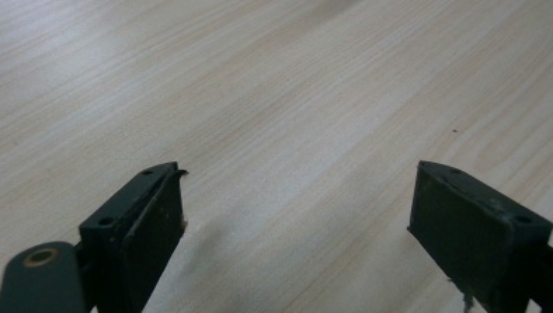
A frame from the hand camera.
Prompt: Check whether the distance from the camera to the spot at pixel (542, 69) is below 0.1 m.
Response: nope

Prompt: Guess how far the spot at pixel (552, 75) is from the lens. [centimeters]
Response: roughly 16.0 cm

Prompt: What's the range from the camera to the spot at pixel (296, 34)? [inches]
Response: roughly 6.7 in

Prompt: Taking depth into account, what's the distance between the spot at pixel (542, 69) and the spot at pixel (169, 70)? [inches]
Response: roughly 7.7 in

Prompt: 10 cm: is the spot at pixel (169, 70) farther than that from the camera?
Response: yep

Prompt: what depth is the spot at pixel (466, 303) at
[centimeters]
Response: roughly 11.1 cm

